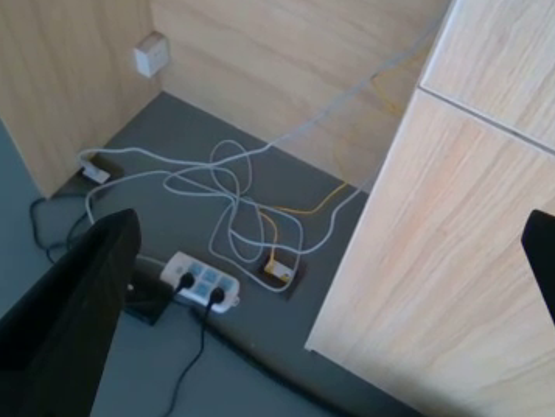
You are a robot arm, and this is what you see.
Tell me the distance from the viewpoint to the spot at x=535, y=173. (in millimetres) Reply in plain English.
Its depth is about 450mm.

What's the range from the camera to the power strip at x=202, y=280? (in millimetres) Reply in plain English.
Estimated at 1046mm.

What distance separates the spot at x=2, y=170 from the camera? (in millimetres) Reply in plain English.
Close to 1166mm.

Find the depth of the spot at x=383, y=391. (in millimetres) Reply in plain English.
Approximately 989mm.

which of the spot at x=384, y=100 and the spot at x=484, y=38 does the camera see from farther away
Reply in plain English.
It would be the spot at x=384, y=100.

What is the direct line distance between the power strip at x=202, y=280 and the spot at x=484, y=38? (in millimetres) Reply in plain English.
~774mm

what is distance between the spot at x=375, y=254 and the spot at x=191, y=91
(in millimetres) Reply in plain English.
Around 774mm.

Find the distance between the spot at x=375, y=254 and the camera. (in millimetres) Reply in plain English.
Roughly 651mm.

